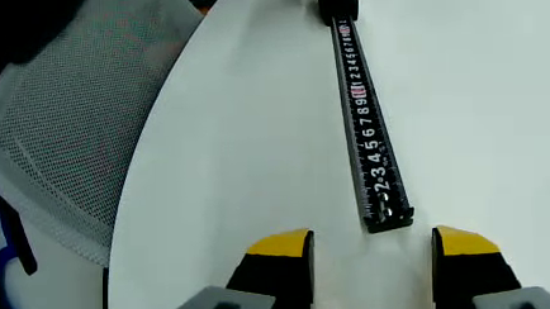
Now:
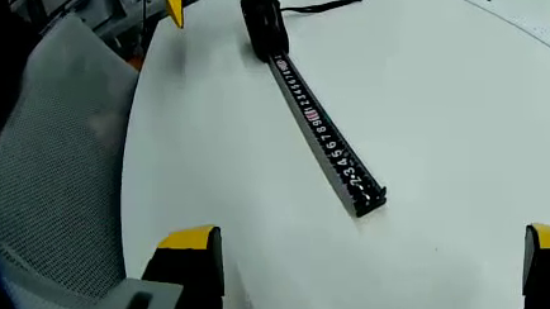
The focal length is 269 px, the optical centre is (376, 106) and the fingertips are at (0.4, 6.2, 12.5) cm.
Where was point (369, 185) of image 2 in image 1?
[397, 198]
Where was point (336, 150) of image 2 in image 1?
[372, 140]
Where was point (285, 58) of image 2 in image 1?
[350, 24]
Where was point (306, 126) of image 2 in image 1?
[347, 102]
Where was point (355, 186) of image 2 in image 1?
[379, 194]
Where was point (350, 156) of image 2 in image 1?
[386, 152]
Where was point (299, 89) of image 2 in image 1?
[354, 59]
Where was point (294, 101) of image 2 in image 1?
[344, 72]
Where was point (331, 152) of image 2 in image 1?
[365, 142]
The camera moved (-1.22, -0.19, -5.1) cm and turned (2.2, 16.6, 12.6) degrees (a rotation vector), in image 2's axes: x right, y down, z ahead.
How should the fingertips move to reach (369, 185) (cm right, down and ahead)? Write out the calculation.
Same point in image 1: (397, 198)
Lens distortion: small
Without the rotation = (397, 198) rotated by (-2.2, -16.6, -12.6) degrees = (340, 212)
Disparity in x = 340 - 369 = -29 px
Pixels from centre = 340 - 376 = -36 px
Depth = (focal length * move right - pixels from centre * move ahead) / disparity = (269 * (-1.22) - (-36) * (-5.1)) / (-29) = (-328.18 - 183.6) / (-29) = -511.78 / (-29) = 17.6 cm
Right of the camera ~ -0.4 cm
Down from the camera ~ 5.4 cm
Offset = (right, down, depth) - fingertips = (-0.4, 5.4, 17.6) - (0.4, 6.2, 12.5) = (-0.8, -0.8, 5.1) cm
Between the fingers? no
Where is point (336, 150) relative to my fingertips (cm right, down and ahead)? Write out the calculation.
Same point in image 1: (372, 140)
Lens distortion: small
Without the rotation = (372, 140) rotated by (-2.2, -16.6, -12.6) degrees = (301, 161)
Disparity in x = 301 - 336 = -35 px
Pixels from centre = 301 - 376 = -75 px
Depth = (focal length * move right - pixels from centre * move ahead) / disparity = (269 * (-1.22) - (-75) * (-5.1)) / (-35) = (-328.18 - 382.5) / (-35) = -710.68 / (-35) = 20.3 cm
Right of the camera = (x - centre x) * depth / focal length = (336 - 376) * 20.3 / 269 = -3.0 cm
Down from the camera = (y - centre y) * depth / focal length = (150 - 106) * 20.3 / 269 = 3.3 cm
Offset = (right, down, depth) - fingertips = (-3.0, 3.3, 20.3) - (0.4, 6.2, 12.5) = (-3.4, -2.9, 7.8) cm
Between the fingers? no
